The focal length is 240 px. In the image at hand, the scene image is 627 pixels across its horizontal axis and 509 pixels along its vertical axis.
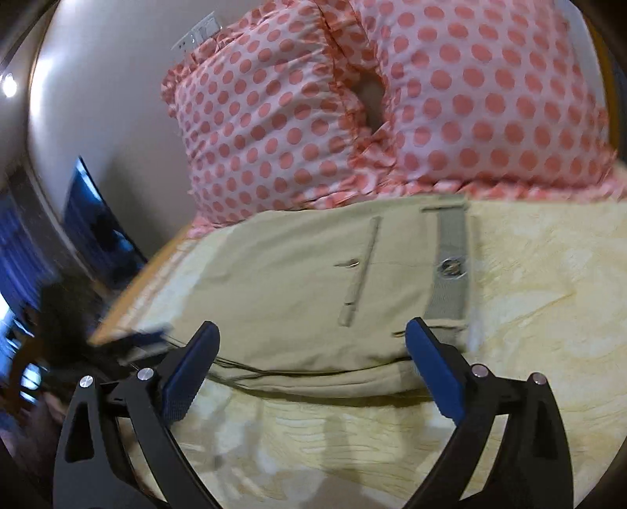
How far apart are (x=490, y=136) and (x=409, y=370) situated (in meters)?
0.285

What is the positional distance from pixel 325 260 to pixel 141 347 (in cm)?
21.5

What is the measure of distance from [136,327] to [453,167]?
1.815 ft

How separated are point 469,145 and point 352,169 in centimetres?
18.2

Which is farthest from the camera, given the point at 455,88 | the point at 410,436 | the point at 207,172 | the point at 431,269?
the point at 207,172

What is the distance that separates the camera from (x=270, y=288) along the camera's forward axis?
235 millimetres

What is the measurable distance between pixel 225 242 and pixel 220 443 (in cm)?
28.4

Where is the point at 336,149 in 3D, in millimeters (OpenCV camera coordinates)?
(38, -168, 355)

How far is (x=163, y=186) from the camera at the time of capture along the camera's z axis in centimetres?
72.1

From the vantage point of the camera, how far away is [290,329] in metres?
0.184

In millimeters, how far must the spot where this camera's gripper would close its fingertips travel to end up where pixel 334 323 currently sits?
49

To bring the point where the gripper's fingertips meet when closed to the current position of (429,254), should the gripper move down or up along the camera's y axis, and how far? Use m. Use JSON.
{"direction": "up", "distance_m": 0.038}

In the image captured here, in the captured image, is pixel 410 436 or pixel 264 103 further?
pixel 264 103

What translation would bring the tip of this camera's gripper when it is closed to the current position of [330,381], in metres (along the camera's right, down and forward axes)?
(0.010, 0.045, 0.013)

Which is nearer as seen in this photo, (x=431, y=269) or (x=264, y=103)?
(x=431, y=269)

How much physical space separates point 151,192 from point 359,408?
0.974 m

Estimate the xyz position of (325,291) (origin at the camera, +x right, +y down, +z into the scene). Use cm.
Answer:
(1.0, 3.0, 20.4)

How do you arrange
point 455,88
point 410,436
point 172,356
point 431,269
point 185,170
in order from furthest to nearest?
point 185,170 → point 455,88 → point 431,269 → point 410,436 → point 172,356

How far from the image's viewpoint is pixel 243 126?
38.3cm

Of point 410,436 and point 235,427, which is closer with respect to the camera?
point 410,436

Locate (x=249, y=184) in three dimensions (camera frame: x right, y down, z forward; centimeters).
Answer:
(-11.8, -13.4, 42.7)

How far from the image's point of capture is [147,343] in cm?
20.2

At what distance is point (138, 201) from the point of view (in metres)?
0.824

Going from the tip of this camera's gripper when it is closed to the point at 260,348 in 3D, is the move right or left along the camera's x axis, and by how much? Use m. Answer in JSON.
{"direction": "left", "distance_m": 0.042}

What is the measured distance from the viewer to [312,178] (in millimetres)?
377

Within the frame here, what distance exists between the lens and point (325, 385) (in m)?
0.142

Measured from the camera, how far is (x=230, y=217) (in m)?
0.500
